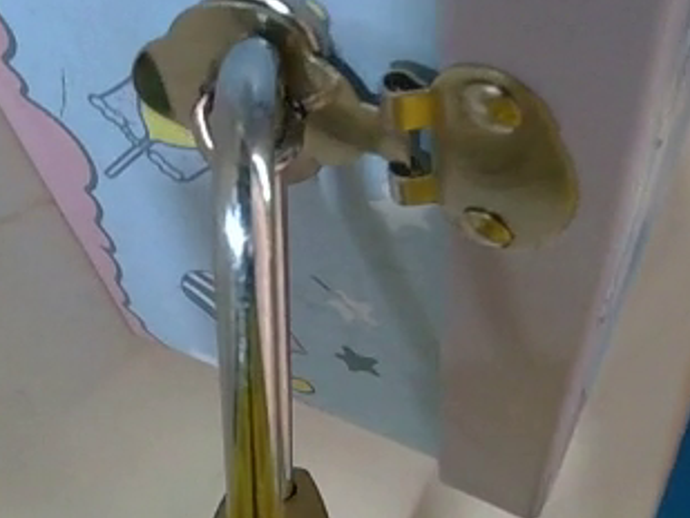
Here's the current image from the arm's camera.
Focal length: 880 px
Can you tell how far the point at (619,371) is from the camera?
Depth: 60.0 centimetres.
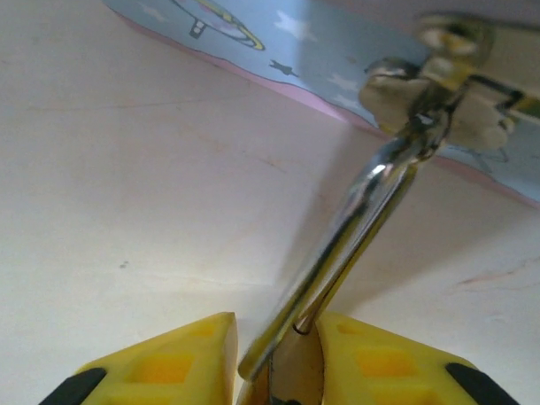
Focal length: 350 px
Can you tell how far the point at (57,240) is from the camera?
Depth: 10.4 centimetres.
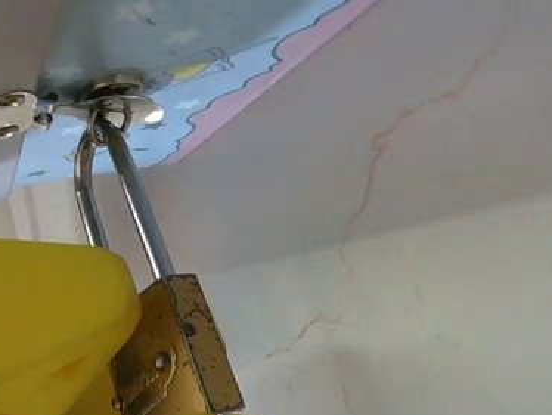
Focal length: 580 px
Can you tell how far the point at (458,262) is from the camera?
Depth: 10.6 centimetres.
